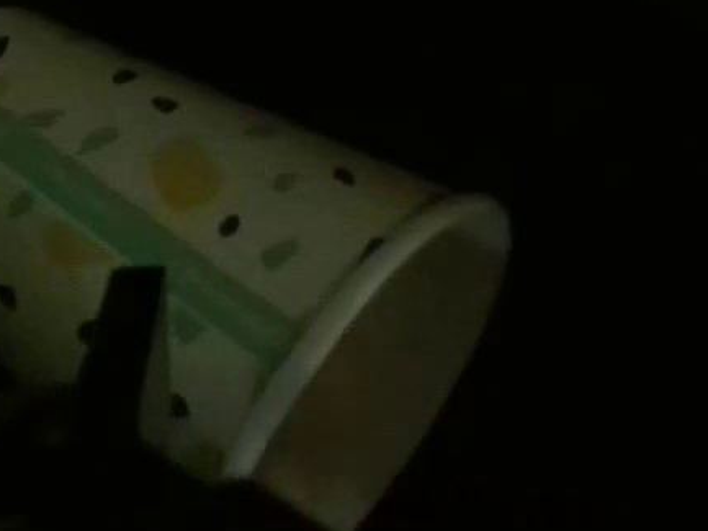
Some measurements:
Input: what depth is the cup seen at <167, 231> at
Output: Roughly 19.9 centimetres.
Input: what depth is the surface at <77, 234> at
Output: Roughly 20.4 centimetres.
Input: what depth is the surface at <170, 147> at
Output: Roughly 20.8 centimetres.
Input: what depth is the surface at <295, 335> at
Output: Roughly 18.4 centimetres.
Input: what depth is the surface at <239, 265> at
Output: Roughly 19.2 centimetres.
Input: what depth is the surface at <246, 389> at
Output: Roughly 18.5 centimetres.
